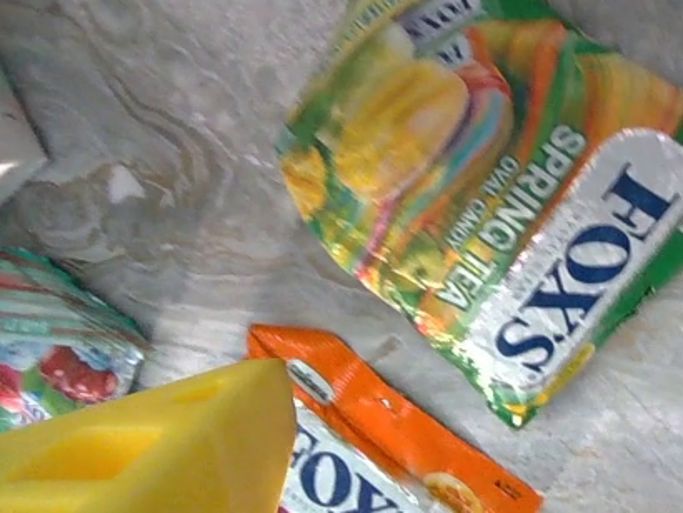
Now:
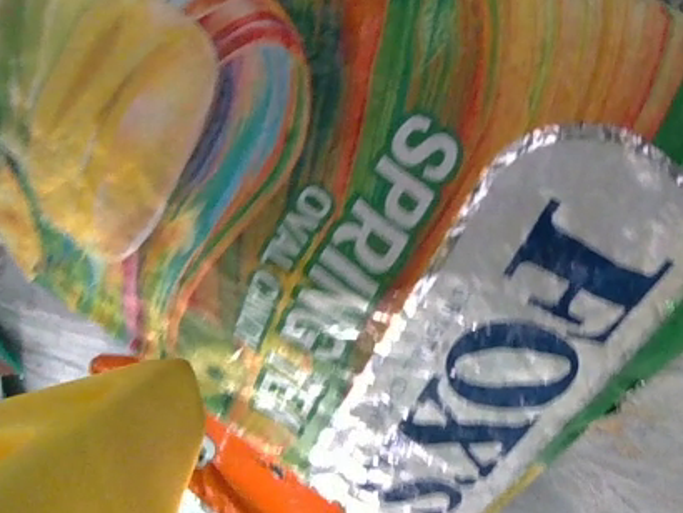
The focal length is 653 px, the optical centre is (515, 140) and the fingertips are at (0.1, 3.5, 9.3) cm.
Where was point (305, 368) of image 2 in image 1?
[485, 259]
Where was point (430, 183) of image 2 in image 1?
[569, 155]
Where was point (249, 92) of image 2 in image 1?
[482, 110]
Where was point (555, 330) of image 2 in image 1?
[622, 231]
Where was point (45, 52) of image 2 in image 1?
[362, 89]
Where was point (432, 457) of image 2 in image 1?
[544, 317]
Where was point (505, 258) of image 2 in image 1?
[603, 190]
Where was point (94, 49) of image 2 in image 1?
[398, 87]
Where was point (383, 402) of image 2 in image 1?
[527, 276]
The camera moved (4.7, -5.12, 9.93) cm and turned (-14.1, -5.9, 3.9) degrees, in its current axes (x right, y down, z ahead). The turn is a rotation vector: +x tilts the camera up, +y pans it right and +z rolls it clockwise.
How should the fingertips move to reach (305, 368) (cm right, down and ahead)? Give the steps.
Same point in image 1: (485, 259)
Lens distortion: small
With the camera's turn undone = (485, 259) rotated by (14.1, 5.9, -3.9) degrees = (555, 96)
Disparity in y = 96 - 368 = -272 px
Pixels from centre = 96 - 140 = -44 px
Depth = (focal length · move down - pixels from centre · move ahead) / disparity = (653 · (-5.12) - (-44) · 9.93) / (-272) = (-3343.36 - (-436.92)) / (-272) = -2906.44 / (-272) = 10.7 cm
Right of the camera = (x - centre x) · depth / focal length = (305 - 515) · 10.7 / 653 = -3.4 cm
Down from the camera = (y - centre y) · depth / focal length = (368 - 140) · 10.7 / 653 = 3.7 cm
Offset = (right, down, depth) - fingertips = (-3.4, 3.7, 10.7) - (0.1, 3.5, 9.3) = (-3.5, 0.2, 1.4) cm
Between the fingers? maybe
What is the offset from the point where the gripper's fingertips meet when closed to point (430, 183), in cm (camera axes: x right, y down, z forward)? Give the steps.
Same point in image 1: (569, 155)
Lens distortion: small
With the camera's turn undone = (569, 155) rotated by (14.1, 5.9, -3.9) degrees = (635, -15)
Disparity in x = 635 - 430 = 205 px
Pixels from centre = 635 - 515 = 120 px
Depth = (focal length · move right - pixels from centre · move ahead) / disparity = (653 · 4.7 - 120 · 9.93) / 205 = (3069.1 - 1191.6) / 205 = 1877.5 / 205 = 9.2 cm
Right of the camera = (x - centre x) · depth / focal length = (430 - 515) · 9.2 / 653 = -1.2 cm
Down from the camera = (y - centre y) · depth / focal length = (183 - 140) · 9.2 / 653 = 0.6 cm
Offset = (right, down, depth) - fingertips = (-1.2, 0.6, 9.2) - (0.1, 3.5, 9.3) = (-1.3, -2.9, -0.1) cm
Between the fingers? no
